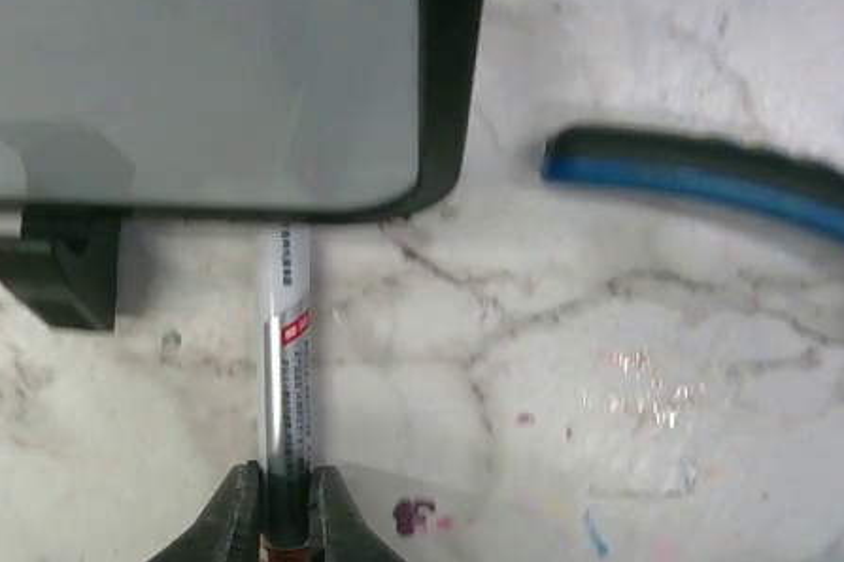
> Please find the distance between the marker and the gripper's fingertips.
0.5 in
